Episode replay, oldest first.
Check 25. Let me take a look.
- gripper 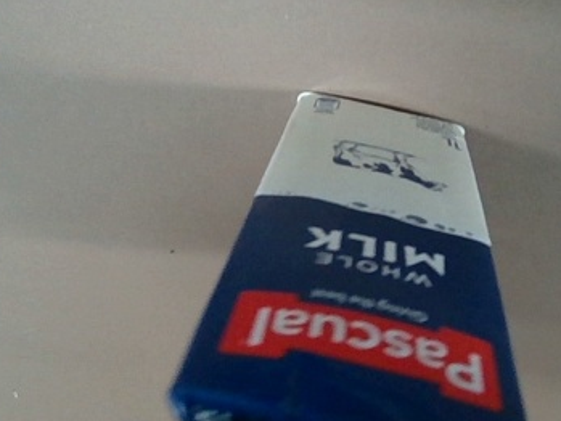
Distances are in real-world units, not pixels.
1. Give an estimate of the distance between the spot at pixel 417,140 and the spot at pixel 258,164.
~8.4 cm
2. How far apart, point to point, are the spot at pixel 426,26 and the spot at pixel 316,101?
Close to 5.6 cm.
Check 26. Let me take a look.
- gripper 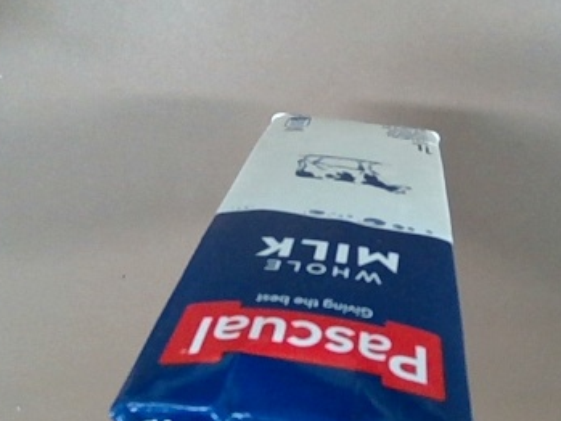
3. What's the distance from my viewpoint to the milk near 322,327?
About 13.1 cm.
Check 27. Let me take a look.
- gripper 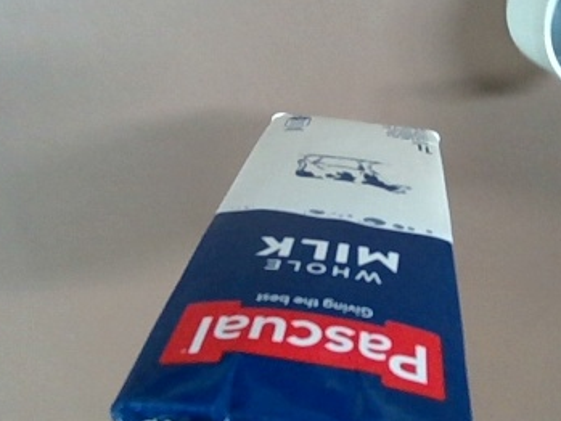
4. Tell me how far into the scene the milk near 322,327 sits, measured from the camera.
Approximately 13.0 cm.
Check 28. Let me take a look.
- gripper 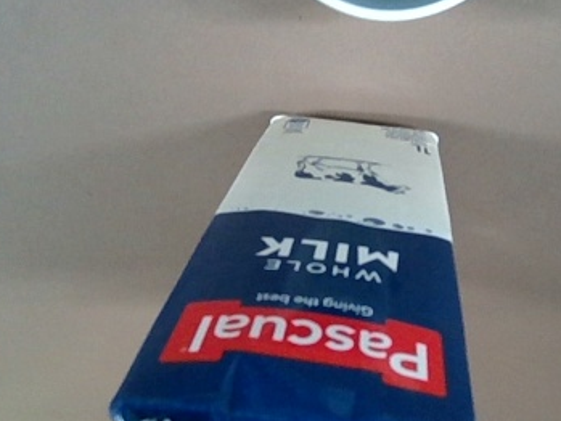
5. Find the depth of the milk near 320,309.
Maybe 14.2 cm.
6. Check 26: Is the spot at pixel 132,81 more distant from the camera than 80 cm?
No.
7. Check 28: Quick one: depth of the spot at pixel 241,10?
Maybe 28.6 cm.
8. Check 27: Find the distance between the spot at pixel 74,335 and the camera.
Approximately 52.5 cm.
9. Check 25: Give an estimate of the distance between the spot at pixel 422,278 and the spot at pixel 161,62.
Around 17.6 cm.
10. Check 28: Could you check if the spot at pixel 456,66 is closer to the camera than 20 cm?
No.
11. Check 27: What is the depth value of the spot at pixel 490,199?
44.6 cm, roughly.
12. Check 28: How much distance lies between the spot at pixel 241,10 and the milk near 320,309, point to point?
18.4 cm or so.
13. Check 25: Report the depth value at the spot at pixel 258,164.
I'd estimate 30.1 cm.
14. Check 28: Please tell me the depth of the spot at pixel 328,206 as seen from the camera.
It's about 19.6 cm away.
